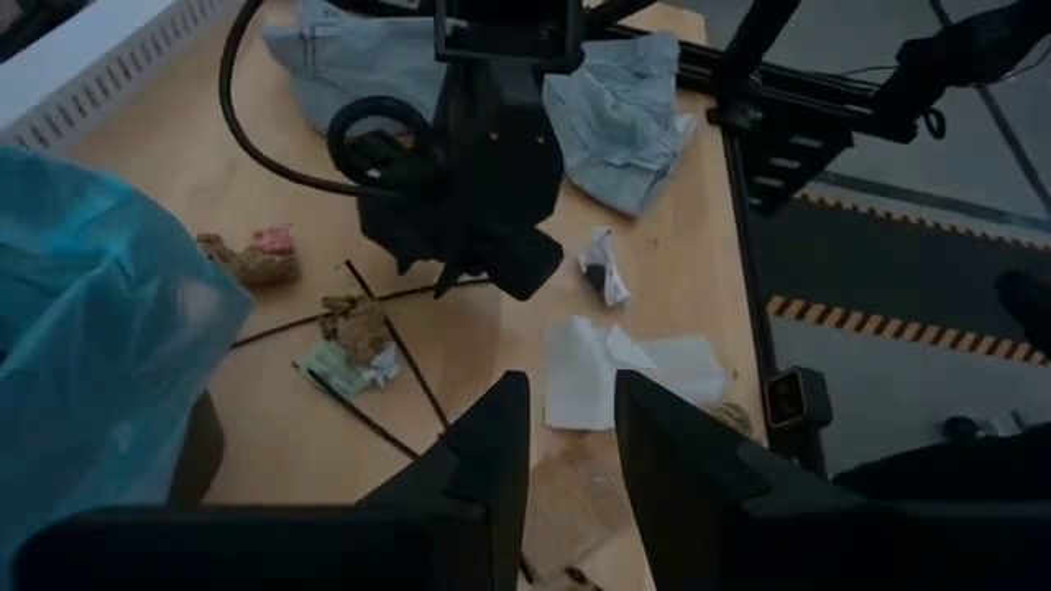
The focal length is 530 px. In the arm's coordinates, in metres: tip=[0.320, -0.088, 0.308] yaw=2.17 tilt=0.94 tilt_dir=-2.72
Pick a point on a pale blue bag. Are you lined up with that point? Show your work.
Pale blue bag: at (122, 311)
Spot straight below the gripper: (442, 566)
Offset right in the picture ≈ -0.138 m
Offset up in the picture ≈ 0.055 m
Picture right, in the arm's axes = (cos(yaw), sin(yaw)) = (cos(2.17), sin(2.17)) = (-0.564, 0.826)
Picture up, in the arm's axes = (-sin(yaw), cos(yaw)) = (-0.826, -0.564)
Move = offset right × picture right + offset up × picture up = -0.138 × (-0.564, 0.826) + 0.055 × (-0.826, -0.564) = (0.032, -0.145) m
Goal = tip + move = (0.320, -0.088) + (0.032, -0.145) = (0.352, -0.233) m
Distance to move = √(0.032² + (-0.145)²) = 0.148 m
Lined up (within 0.02 m)? 0.148 ≥ 0.02, so no
